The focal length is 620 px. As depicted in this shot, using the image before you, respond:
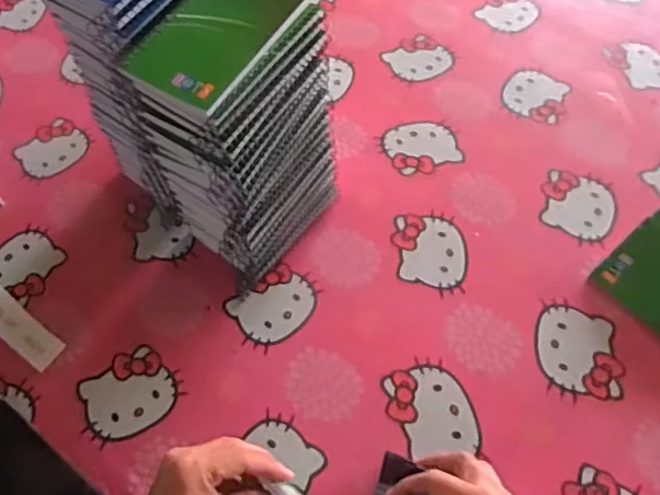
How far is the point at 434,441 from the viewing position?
0.554 meters

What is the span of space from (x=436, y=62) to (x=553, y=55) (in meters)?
0.143

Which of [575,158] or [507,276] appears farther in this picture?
[575,158]

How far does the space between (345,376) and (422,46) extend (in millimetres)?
432

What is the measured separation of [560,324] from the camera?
61.2 cm

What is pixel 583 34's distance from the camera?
0.798m

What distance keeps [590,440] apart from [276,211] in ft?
1.054

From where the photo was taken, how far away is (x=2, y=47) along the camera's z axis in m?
0.747

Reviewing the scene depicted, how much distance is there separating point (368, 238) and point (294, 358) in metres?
0.145

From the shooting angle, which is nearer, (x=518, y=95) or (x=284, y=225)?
(x=284, y=225)

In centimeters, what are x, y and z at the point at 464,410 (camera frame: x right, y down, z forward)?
(11.3, 13.7, 57.0)

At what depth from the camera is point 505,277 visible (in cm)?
63.3

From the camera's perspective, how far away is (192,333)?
23.16 inches

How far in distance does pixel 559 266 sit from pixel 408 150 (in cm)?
19.4

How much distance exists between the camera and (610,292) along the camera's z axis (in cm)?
62.6

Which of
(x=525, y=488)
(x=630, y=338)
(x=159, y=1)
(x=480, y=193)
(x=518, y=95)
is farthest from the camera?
(x=518, y=95)

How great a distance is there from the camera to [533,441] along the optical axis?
1.841ft

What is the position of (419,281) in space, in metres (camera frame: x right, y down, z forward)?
(0.085, 0.031, 0.624)

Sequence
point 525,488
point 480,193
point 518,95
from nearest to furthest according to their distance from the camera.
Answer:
point 525,488 → point 480,193 → point 518,95

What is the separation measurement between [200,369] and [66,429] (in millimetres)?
124

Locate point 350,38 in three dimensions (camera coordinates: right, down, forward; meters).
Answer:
(0.026, -0.268, 0.782)

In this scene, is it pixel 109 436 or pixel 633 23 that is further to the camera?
pixel 633 23

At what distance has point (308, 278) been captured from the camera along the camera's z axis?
623 mm
